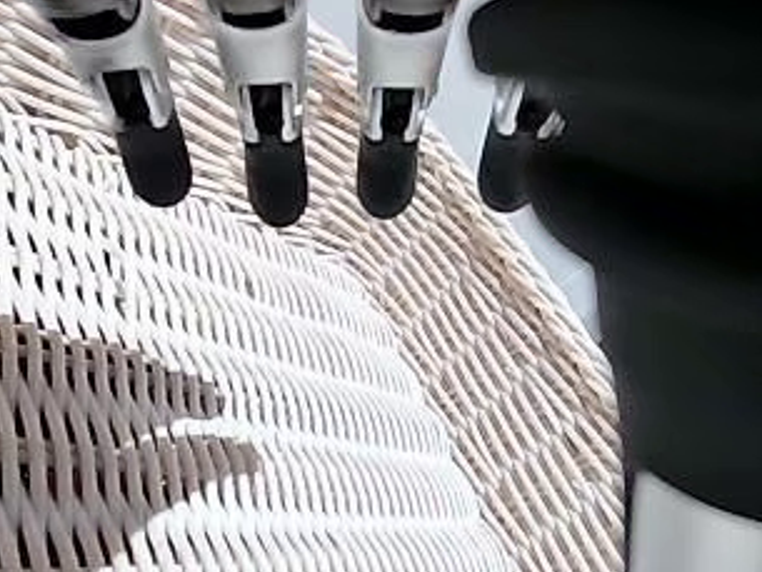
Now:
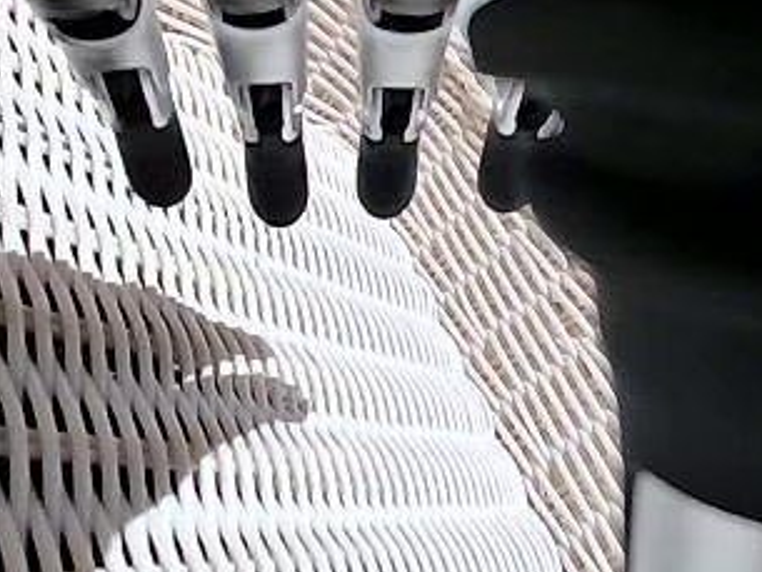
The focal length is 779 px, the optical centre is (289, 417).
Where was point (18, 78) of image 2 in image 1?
[39, 283]
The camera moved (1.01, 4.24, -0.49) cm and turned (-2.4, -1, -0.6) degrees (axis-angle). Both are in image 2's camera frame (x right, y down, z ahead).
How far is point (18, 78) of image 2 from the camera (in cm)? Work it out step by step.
Same point in image 1: (39, 283)
Lens distortion: small
With the camera's turn undone = (39, 283) rotated by (2.4, 1, 0.6) degrees = (54, 247)
Disparity in y = 247 - 78 = 169 px
Pixels from centre = 247 - 417 = -170 px
Depth = (focal length * move down - pixels from centre * move ahead) / disparity = (779 * 4.24 - (-170) * (-0.49)) / 169 = (3302.96 - 83.3) / 169 = 3219.66 / 169 = 19.1 cm
